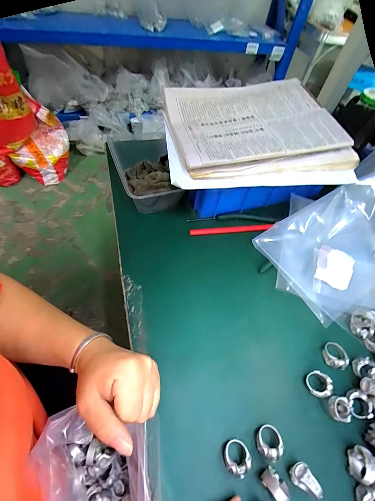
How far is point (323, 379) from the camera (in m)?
0.28
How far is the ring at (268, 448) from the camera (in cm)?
25.2
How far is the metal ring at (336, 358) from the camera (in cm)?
31.1
